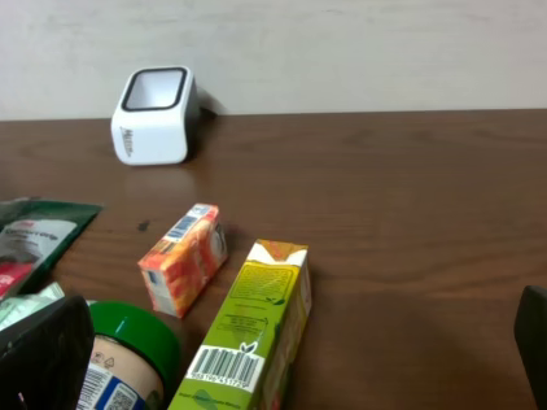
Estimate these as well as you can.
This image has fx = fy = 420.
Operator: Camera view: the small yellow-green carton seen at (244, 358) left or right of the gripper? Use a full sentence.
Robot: To reach the small yellow-green carton, the hand has to go left.
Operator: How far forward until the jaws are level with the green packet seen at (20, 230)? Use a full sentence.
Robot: The fingertips would draw even with the green packet seen at (20, 230) after a forward move of 25.7 centimeters.
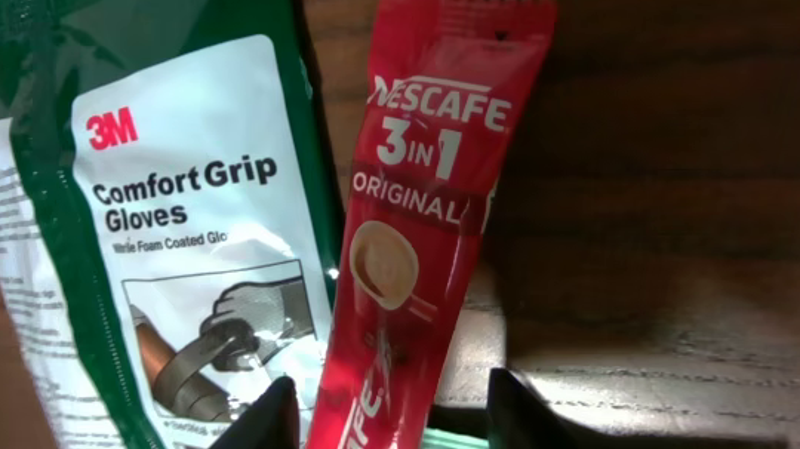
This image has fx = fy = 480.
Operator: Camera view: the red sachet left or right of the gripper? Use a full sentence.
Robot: To reach the red sachet, the hand has to go right.
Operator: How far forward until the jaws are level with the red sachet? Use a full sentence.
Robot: The fingertips would draw even with the red sachet after a forward move of 1.0 centimeters.
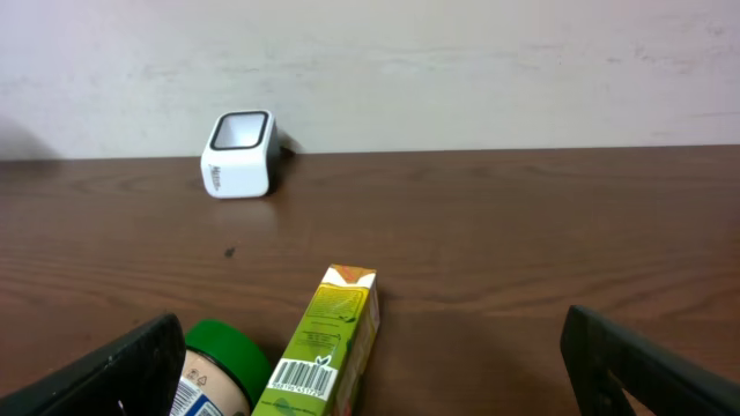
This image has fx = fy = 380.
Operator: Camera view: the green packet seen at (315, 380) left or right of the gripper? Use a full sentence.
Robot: To reach the green packet, the hand has to go left.
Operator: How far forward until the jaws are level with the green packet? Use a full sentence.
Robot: The fingertips would draw even with the green packet after a forward move of 7.3 centimeters.
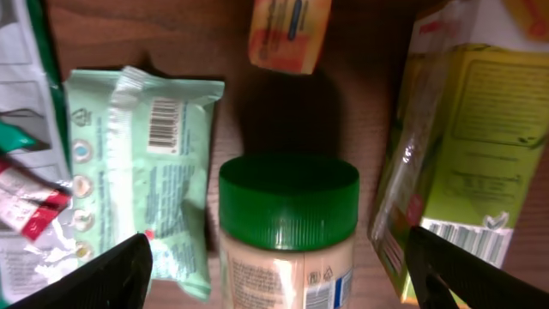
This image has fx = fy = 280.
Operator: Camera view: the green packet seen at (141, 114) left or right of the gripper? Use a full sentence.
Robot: To reach the green packet seen at (141, 114), the hand has to go left.
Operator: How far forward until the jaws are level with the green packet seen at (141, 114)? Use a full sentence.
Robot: The fingertips would draw even with the green packet seen at (141, 114) after a forward move of 6.3 centimeters.
